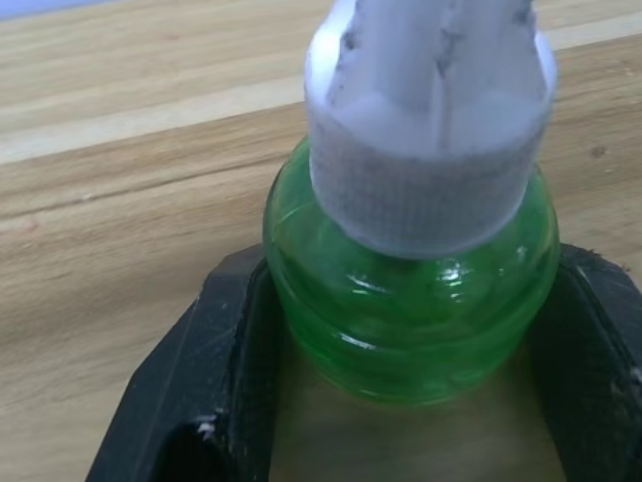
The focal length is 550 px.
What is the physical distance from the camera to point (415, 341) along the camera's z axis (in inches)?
2.63

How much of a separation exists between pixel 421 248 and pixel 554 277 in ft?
0.090

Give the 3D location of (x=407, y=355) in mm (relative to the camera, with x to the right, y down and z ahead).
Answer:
(11, 14, 68)

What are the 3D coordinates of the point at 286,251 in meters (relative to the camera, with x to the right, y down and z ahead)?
(-0.004, 0.001, 0.072)

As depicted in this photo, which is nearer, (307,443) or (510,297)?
(510,297)

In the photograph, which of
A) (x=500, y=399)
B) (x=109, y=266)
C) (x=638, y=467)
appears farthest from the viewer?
(x=109, y=266)

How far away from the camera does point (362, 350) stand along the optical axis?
70 millimetres

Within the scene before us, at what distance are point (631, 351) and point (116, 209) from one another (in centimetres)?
10.3

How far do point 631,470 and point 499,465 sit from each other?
28mm

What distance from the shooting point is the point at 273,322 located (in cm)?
8.1

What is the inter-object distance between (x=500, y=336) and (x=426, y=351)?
0.034 feet

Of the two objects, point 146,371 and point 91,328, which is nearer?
point 146,371

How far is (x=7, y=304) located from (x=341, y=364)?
72 millimetres

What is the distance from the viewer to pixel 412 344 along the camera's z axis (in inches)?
2.64

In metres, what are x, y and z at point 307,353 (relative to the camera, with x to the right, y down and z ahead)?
(-0.002, 0.016, 0.082)

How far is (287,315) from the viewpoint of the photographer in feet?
0.260

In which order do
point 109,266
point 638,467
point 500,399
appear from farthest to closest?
point 109,266
point 500,399
point 638,467

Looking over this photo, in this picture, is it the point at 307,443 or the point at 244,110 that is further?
the point at 244,110

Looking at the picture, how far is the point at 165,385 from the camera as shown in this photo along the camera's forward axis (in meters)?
0.064

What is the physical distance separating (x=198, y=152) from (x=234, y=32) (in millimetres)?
46

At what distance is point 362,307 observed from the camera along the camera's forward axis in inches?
2.62

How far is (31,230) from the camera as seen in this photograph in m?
0.121

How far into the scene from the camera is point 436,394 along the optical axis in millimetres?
81
